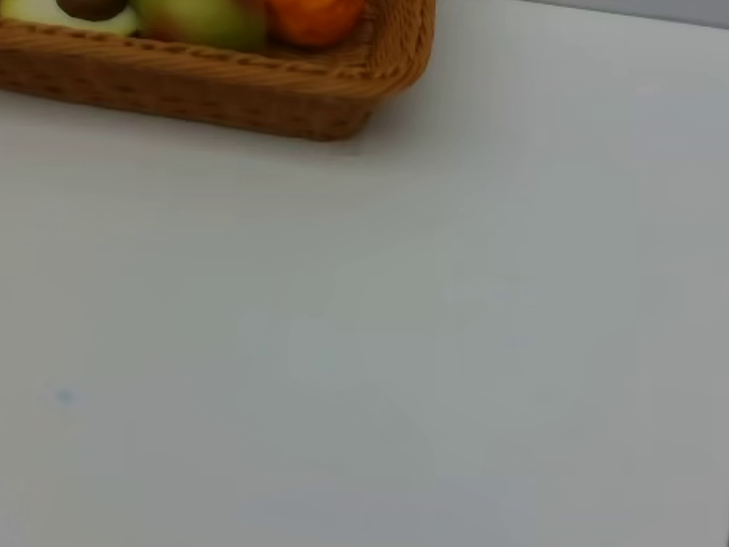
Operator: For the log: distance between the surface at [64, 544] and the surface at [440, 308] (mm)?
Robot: 209 mm.
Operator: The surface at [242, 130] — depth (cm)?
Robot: 55.0 cm.
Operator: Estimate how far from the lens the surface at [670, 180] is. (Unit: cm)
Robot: 56.1 cm.
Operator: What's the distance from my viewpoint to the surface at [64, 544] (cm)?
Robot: 37.6 cm.
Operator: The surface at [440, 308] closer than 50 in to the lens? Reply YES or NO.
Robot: YES.
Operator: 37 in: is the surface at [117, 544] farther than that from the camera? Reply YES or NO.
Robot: NO.
